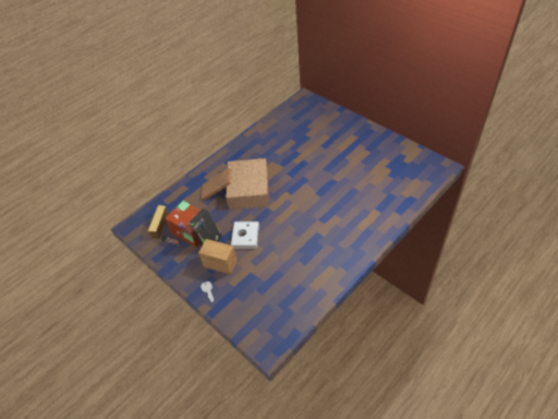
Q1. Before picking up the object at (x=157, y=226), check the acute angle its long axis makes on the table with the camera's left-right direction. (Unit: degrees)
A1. 82

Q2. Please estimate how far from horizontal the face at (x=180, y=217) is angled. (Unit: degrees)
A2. 1

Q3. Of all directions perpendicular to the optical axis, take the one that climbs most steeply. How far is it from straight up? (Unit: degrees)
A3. 50

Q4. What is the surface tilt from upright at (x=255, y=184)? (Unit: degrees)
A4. 90

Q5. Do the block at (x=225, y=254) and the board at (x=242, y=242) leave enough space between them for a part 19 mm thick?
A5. Yes.

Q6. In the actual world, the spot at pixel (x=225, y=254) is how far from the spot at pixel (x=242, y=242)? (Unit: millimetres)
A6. 77

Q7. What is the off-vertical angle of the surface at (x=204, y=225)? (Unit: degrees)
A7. 19

